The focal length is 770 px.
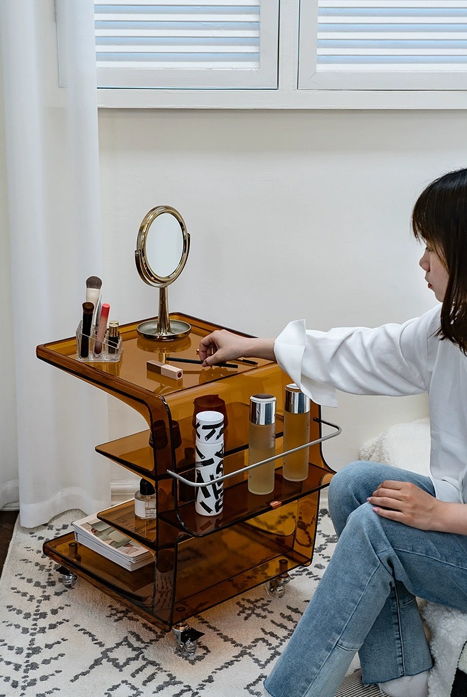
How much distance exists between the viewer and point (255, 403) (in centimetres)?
134

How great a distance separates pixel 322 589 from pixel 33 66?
1.20 metres

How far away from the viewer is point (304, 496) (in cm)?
147

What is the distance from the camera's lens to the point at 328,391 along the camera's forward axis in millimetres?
1332

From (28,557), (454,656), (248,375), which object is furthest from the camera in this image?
(28,557)

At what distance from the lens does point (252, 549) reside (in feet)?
5.12

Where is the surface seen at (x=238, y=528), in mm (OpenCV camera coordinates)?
(11, 377, 1607)

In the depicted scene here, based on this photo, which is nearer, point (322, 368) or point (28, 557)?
point (322, 368)

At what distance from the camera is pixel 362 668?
123cm

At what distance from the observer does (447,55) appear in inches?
69.4

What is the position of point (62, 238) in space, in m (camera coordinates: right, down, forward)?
(-0.39, -0.25, 1.76)

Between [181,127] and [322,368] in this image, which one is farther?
[181,127]

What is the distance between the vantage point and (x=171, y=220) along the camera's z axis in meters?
1.62

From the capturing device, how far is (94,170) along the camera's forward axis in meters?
1.68

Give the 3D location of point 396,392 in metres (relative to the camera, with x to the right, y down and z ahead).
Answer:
(0.28, 0.08, 1.32)

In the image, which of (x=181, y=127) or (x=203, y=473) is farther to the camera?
(x=181, y=127)

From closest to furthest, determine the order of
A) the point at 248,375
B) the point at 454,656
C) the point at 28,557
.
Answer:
the point at 454,656
the point at 248,375
the point at 28,557

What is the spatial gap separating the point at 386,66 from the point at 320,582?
1.19 meters

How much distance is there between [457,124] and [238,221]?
22.1 inches

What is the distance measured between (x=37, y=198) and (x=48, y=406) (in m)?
0.48

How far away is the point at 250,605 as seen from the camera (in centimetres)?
156

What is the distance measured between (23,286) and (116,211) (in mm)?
280

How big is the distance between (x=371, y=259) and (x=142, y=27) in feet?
2.46
